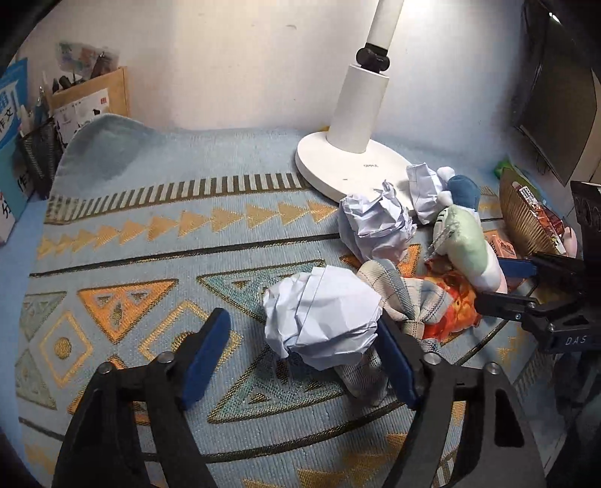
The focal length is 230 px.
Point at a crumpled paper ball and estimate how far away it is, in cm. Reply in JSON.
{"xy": [321, 322], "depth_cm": 8.8}
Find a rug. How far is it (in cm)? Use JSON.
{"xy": [131, 233], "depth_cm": 14.7}
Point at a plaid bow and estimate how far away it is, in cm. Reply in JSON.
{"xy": [397, 296], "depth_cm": 11.2}
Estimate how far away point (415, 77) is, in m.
0.246
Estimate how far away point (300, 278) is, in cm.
10.4
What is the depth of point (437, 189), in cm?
17.7
